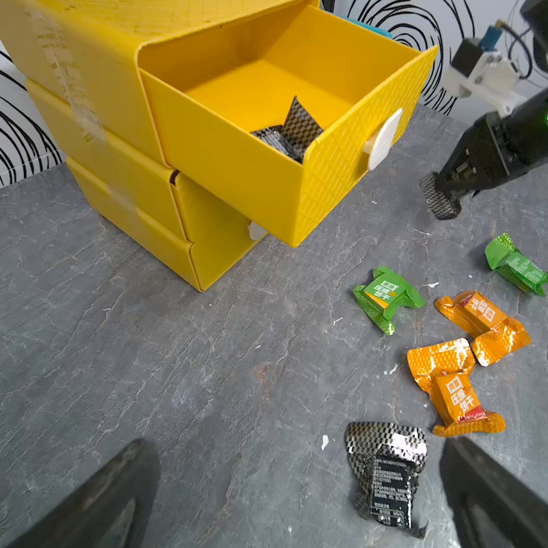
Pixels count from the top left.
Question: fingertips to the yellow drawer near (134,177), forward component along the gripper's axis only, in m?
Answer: about 0.198 meters

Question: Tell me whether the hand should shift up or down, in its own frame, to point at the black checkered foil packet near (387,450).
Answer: down

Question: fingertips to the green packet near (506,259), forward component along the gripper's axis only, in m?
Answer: about 0.298 meters

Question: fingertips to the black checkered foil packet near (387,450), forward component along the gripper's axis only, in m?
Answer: about 0.108 meters

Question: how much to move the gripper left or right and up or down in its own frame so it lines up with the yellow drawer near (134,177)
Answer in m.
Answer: 0.134 meters left; 0.042 meters up

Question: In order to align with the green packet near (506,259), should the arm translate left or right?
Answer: right

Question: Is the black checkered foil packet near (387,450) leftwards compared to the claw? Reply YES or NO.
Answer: NO

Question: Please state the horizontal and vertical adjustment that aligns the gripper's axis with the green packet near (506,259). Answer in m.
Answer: 0.269 meters right; 0.071 meters down

